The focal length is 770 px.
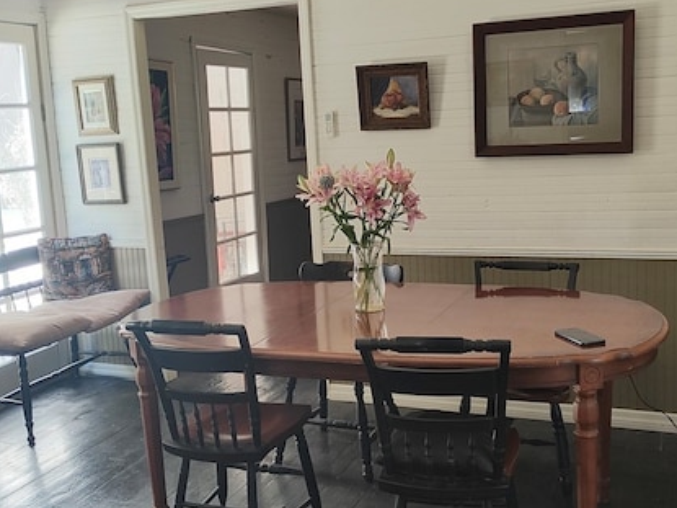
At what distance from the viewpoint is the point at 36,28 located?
14.8ft

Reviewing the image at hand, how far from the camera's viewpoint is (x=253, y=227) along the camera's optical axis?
5.92m

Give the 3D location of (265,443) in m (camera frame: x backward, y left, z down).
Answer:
(-2.52, 0.24, 0.61)

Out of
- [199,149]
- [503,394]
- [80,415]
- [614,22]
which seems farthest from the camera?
[199,149]

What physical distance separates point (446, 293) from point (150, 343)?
1121 mm

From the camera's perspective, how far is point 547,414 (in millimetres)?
3715

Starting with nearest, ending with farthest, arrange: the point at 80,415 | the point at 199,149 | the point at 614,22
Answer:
the point at 614,22
the point at 80,415
the point at 199,149

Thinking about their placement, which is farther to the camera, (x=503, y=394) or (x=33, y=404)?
(x=33, y=404)

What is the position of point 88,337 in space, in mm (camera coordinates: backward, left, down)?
(-4849, 1542, 514)

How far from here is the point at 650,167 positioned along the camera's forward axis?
3.39 m

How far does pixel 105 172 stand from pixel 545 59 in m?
2.60

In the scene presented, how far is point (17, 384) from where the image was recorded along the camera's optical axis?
14.5 feet

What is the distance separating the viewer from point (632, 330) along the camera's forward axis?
7.73ft

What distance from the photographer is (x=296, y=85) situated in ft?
20.7

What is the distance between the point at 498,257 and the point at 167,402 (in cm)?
187

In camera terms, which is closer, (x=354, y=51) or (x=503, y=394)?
(x=503, y=394)

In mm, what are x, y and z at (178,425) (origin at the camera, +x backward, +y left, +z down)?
(-2892, 591, 635)

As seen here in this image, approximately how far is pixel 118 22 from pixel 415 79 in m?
1.80

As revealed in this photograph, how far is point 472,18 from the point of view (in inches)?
142

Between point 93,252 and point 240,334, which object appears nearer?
point 240,334

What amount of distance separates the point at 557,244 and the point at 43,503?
2.50 m

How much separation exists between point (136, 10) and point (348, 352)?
2.81m

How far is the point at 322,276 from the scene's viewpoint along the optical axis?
11.6 feet
